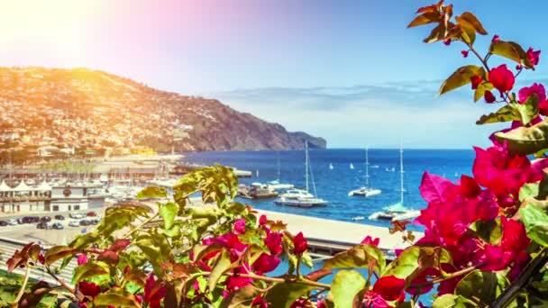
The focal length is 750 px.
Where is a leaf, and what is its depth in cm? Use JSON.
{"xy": [416, 261], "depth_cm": 79.8}
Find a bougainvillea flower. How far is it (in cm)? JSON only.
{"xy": [390, 288], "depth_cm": 79.7}
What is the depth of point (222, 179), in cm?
83.1
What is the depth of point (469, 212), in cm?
79.9
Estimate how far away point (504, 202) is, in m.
0.800
